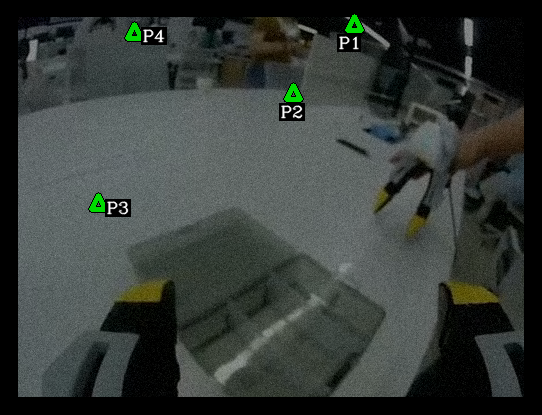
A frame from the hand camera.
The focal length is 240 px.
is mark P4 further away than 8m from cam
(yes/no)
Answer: No
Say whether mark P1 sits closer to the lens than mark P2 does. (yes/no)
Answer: No
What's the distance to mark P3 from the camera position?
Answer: 0.32m
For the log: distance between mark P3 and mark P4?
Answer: 5.02m
